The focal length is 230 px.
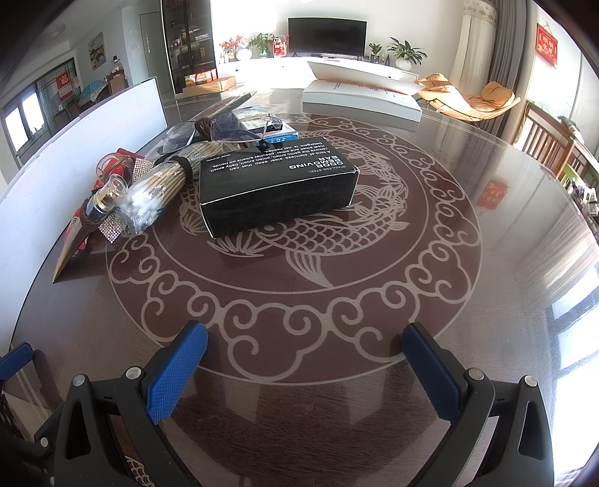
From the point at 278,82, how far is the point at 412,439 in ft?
9.914

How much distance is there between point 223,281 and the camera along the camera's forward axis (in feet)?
0.433

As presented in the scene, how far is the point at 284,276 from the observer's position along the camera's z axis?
0.134 metres

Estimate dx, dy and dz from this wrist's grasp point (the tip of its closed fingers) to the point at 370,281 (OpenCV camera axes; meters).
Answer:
(0.039, -0.022, 0.003)

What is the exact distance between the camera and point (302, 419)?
3.47 inches

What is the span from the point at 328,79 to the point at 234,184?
392 mm

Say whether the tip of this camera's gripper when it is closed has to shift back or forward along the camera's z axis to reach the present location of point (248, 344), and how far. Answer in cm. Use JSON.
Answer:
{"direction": "back", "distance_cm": 1.9}

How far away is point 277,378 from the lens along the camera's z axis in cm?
10.0

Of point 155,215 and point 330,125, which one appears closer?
point 155,215

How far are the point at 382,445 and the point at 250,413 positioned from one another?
66 millimetres

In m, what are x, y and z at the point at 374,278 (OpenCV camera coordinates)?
(0.043, 0.013, 0.133)

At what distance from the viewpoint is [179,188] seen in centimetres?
17.4

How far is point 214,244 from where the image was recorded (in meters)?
0.148

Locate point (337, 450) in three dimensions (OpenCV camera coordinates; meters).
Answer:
(0.016, 0.090, 0.078)

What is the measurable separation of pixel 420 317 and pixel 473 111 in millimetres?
2047

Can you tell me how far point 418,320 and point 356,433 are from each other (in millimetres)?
70

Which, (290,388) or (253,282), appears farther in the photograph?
(253,282)

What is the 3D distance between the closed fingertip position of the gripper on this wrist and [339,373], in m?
0.038

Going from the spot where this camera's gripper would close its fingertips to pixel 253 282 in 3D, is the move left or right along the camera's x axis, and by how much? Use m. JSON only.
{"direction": "left", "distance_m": 0.030}

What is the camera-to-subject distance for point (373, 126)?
0.897ft

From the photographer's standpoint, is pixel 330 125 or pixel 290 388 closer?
pixel 290 388

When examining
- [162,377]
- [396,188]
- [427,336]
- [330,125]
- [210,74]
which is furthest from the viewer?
[210,74]

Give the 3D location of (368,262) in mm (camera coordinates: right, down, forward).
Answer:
(41, 3, 140)

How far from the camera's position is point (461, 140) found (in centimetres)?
28.4

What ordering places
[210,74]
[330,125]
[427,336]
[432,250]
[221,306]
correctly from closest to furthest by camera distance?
[427,336]
[221,306]
[432,250]
[330,125]
[210,74]

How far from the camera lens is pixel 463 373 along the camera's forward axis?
0.061 meters

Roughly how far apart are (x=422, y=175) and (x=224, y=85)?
2889mm
